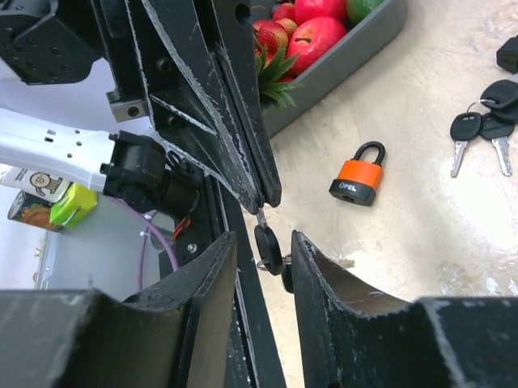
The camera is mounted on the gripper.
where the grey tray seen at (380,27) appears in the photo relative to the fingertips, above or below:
above
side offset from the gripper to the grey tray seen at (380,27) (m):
0.133 to the right
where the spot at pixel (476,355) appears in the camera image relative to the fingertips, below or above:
below
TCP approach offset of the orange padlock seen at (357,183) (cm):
13.5
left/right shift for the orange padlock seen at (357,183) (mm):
94 to the right
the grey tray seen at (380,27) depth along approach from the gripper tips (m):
0.299
